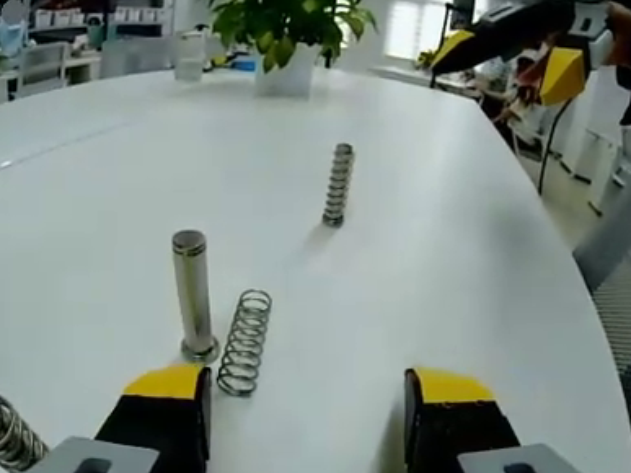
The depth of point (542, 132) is 250.5 centimetres.
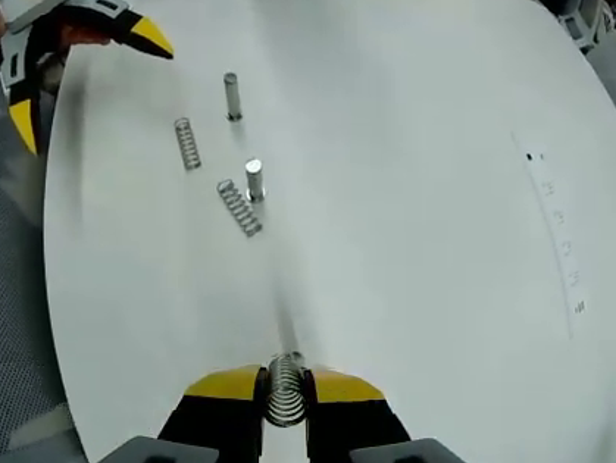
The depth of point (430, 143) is 31.2 centimetres.
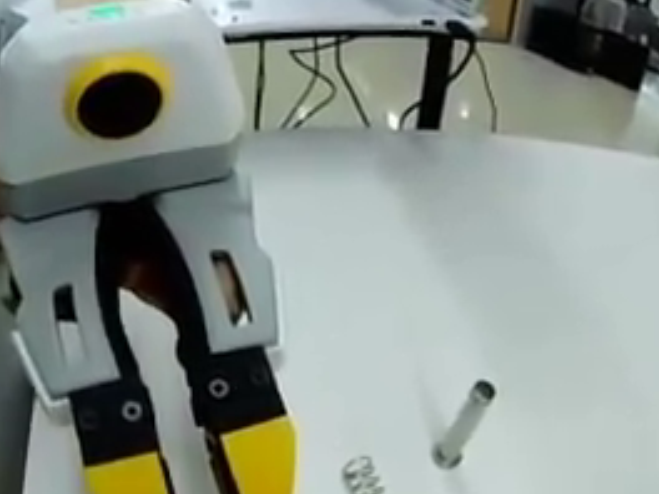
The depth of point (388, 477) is 24.8 centimetres.
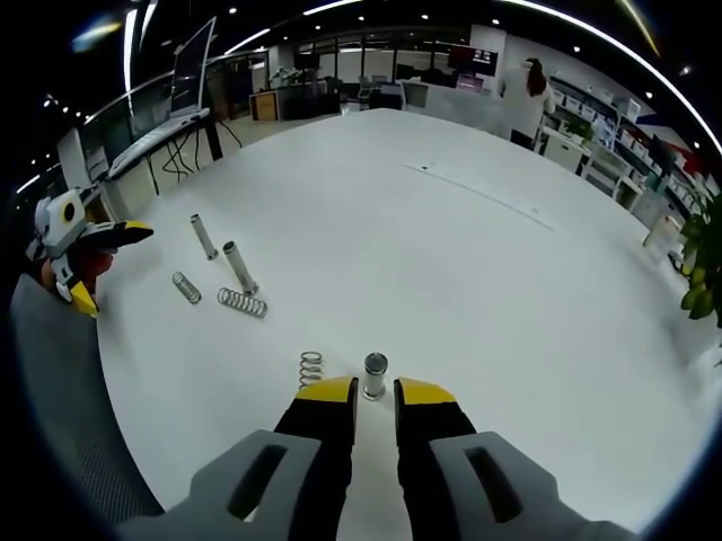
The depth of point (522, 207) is 34.1 centimetres.
